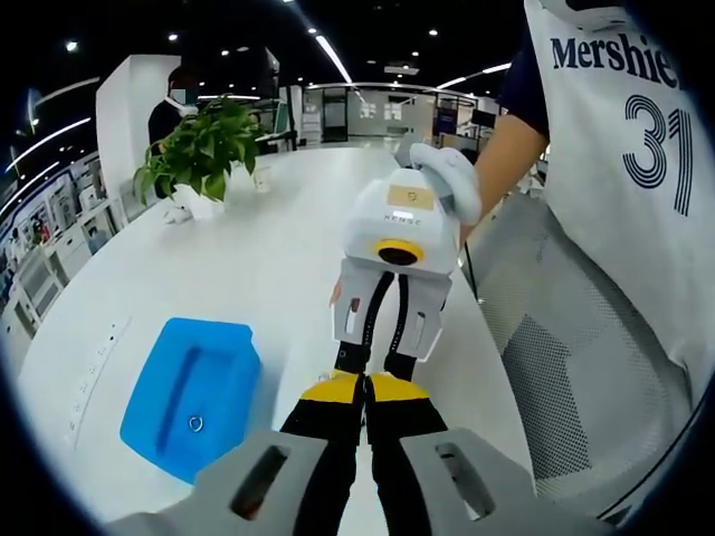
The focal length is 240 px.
How much distance separates the camera from the point at (242,120) (centimeters)? Number only. -> 47.7
Of the blue container located at (188,391) and the potted plant located at (202,156), which sits deeper in the scene? -> potted plant
Tell me the distance between the potted plant located at (202,156) and the blue container located at (188,391). (Unit: centimeters) Number only. -> 51.0
the point at (464,340) further from lens than the point at (304,264)
Return a boolean. -> false
